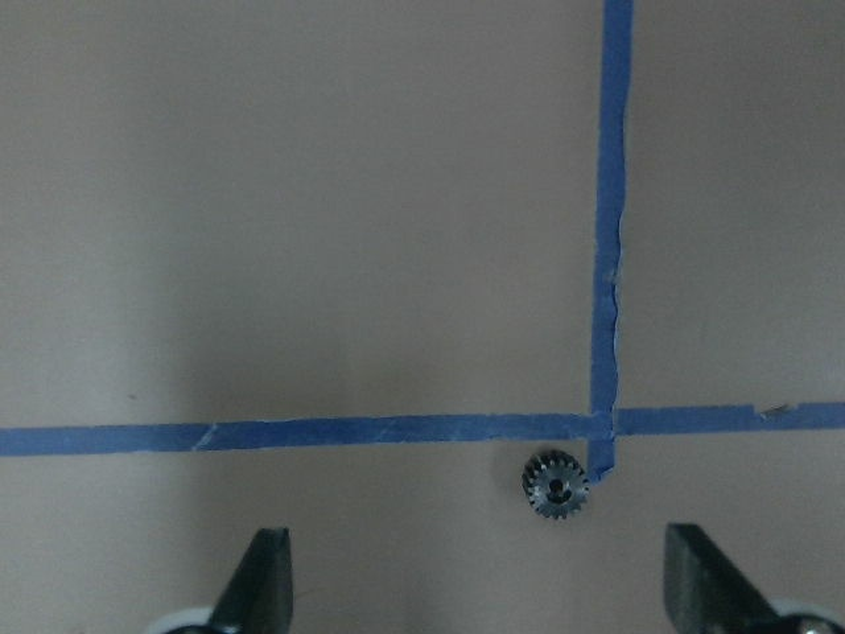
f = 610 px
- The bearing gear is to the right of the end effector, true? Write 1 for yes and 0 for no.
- 1
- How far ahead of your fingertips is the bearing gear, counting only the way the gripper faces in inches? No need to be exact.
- approx. 2 inches
